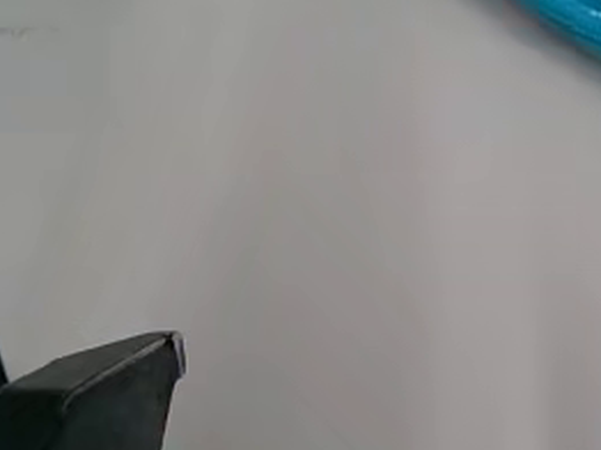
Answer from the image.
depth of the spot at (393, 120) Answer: 0.247 m.
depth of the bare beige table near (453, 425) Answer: 0.191 m.
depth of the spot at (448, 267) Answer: 0.216 m.
